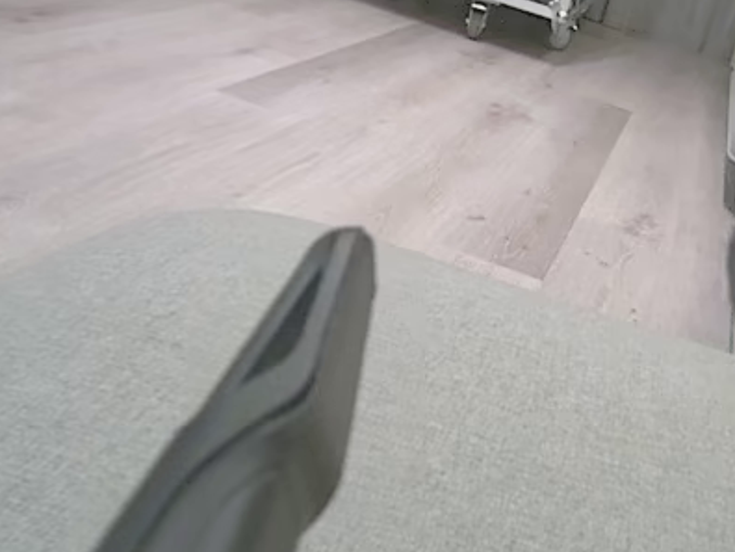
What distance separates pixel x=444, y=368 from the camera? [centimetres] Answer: It's 38.5 cm away.
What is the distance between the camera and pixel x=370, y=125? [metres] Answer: Looks like 1.770 m.
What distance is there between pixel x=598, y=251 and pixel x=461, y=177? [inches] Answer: Just about 12.2 in.
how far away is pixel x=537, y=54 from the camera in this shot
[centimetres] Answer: About 265.2 cm.
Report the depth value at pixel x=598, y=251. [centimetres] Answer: It's 146.2 cm away.
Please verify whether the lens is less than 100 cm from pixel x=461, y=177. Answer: No.
